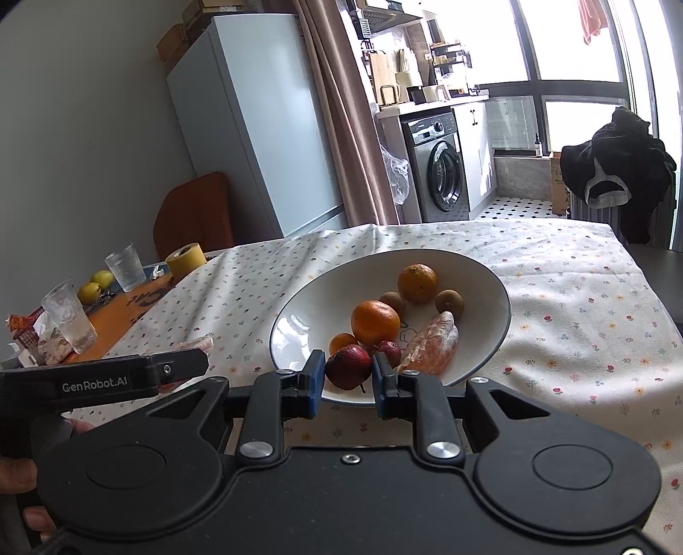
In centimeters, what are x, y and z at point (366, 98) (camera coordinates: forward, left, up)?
(115.1, -6.5, 74.8)

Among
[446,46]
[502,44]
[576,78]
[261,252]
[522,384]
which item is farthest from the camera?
[446,46]

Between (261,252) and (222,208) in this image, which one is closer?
(261,252)

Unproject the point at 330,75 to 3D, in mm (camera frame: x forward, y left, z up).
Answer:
(1046, 79, 796)

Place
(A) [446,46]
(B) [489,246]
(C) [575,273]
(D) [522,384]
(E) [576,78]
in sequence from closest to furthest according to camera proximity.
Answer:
(D) [522,384] < (C) [575,273] < (B) [489,246] < (E) [576,78] < (A) [446,46]

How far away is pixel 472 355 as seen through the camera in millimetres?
214

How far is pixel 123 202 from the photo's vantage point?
3.522ft

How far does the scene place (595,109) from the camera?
64.68 inches

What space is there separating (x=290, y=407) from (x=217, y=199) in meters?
1.148

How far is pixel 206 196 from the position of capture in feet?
3.634

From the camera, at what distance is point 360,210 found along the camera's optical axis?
1300mm

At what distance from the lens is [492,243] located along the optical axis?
39.1 centimetres

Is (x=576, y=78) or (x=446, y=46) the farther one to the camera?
(x=446, y=46)

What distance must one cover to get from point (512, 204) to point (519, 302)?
2.411 metres

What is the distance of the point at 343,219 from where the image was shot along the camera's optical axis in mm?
1299

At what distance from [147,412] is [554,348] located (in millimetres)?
264

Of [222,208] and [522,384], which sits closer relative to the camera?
[522,384]

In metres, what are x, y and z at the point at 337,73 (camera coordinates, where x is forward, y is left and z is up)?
(1.058, 0.053, 0.816)

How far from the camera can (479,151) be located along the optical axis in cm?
214.2

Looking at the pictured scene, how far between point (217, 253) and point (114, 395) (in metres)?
0.611

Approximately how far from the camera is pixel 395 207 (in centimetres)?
152.8

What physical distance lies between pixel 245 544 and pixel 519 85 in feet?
9.403

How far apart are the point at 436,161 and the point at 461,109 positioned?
58.6 cm
